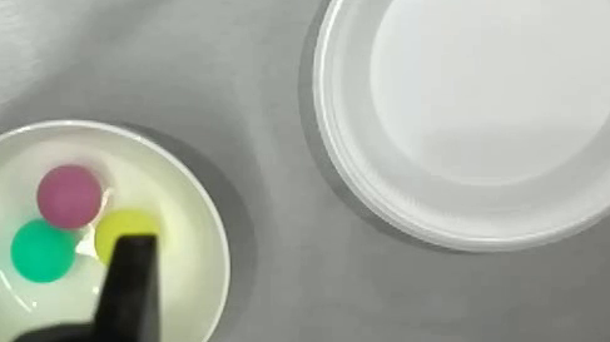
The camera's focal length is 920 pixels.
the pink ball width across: 4.0 centimeters
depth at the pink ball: 54.5 centimeters
